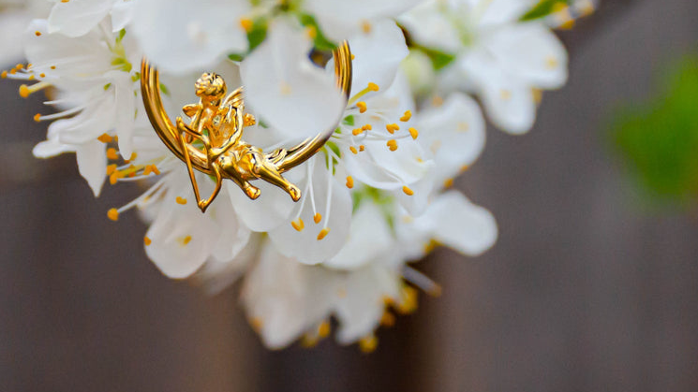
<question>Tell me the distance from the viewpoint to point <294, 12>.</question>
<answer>11.2 cm</answer>
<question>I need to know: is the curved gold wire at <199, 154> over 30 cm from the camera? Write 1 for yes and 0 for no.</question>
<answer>0</answer>
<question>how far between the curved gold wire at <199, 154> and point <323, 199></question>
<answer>1.6 cm</answer>
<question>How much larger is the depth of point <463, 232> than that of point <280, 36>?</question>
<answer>4.7 cm</answer>
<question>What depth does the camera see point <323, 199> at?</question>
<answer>13.1 cm</answer>
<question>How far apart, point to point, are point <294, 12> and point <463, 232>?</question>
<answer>5.6 cm</answer>
